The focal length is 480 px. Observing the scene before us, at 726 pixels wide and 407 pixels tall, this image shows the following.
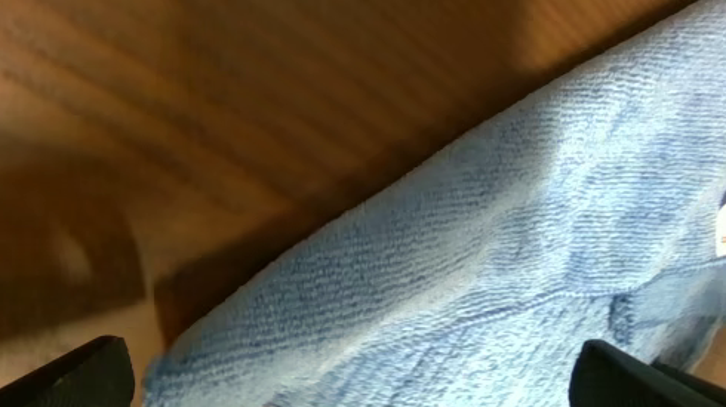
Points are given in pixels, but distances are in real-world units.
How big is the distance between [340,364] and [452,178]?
65 millimetres

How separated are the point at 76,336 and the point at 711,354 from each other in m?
0.351

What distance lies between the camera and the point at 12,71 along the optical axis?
0.281 ft

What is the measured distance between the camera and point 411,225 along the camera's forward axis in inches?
5.02

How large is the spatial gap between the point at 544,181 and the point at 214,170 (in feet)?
0.337

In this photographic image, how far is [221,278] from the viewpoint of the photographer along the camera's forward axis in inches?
4.72

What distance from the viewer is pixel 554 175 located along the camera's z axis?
0.517 feet

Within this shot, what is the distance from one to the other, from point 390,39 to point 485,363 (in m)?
0.119

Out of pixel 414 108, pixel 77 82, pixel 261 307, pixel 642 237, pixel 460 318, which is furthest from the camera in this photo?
pixel 642 237

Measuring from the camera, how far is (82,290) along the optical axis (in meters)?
0.103

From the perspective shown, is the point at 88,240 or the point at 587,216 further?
the point at 587,216

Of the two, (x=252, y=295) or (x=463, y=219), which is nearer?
(x=252, y=295)

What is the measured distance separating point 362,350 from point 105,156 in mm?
91

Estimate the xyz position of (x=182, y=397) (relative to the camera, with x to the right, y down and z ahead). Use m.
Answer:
(-0.041, 0.044, 0.108)

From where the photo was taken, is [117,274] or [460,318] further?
[460,318]

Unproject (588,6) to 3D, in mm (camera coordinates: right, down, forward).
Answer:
(74, -65, 159)

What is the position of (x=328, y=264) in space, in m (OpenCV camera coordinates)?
(-0.009, 0.015, 0.119)

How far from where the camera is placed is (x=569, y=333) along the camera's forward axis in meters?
0.196

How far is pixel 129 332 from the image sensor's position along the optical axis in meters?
0.112

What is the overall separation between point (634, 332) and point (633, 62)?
4.97 inches

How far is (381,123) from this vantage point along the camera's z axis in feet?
0.428

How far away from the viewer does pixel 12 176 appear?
0.090 metres

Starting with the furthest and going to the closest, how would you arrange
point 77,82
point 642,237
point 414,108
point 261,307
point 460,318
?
point 642,237 > point 460,318 > point 414,108 > point 261,307 > point 77,82
